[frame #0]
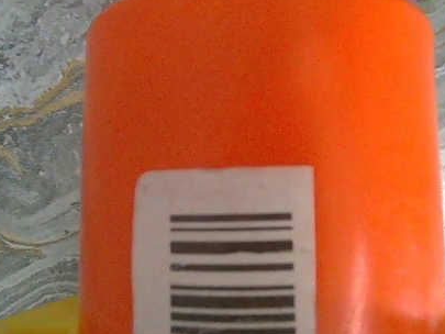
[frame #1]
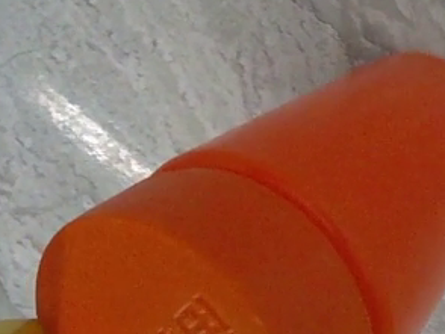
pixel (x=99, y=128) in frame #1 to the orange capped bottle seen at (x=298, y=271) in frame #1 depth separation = 4.2 inches.
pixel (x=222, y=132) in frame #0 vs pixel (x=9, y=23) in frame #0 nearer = Pixel (x=222, y=132) in frame #0.
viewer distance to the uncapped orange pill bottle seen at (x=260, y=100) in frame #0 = 2.1 inches.
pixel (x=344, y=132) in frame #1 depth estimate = 4.4 inches.
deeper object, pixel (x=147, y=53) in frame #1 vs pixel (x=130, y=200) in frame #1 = Pixel (x=147, y=53) in frame #1.
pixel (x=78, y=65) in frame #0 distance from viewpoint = 4.3 inches.
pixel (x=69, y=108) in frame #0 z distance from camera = 4.3 inches.
